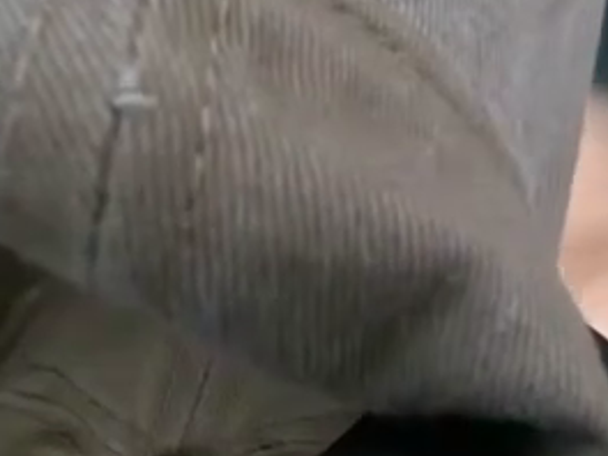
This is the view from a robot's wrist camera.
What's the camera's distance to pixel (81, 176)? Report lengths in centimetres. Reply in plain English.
The estimated depth of pixel (81, 176) from the camera is 7.2 cm.

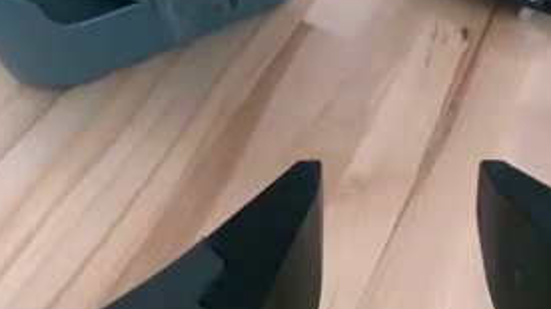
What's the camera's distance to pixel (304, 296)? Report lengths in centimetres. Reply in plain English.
The estimated depth of pixel (304, 296) from the camera is 8.8 cm.

